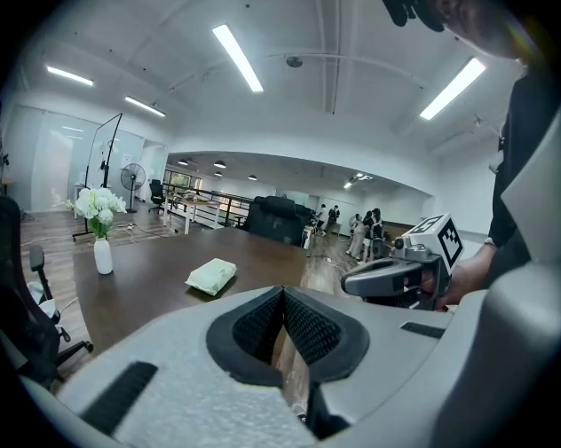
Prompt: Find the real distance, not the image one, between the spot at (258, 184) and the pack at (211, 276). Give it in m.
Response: 4.90 m

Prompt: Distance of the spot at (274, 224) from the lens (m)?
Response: 1.22 m

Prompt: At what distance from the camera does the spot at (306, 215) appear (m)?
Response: 2.26 m

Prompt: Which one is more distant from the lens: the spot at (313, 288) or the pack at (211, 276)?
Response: The spot at (313, 288)

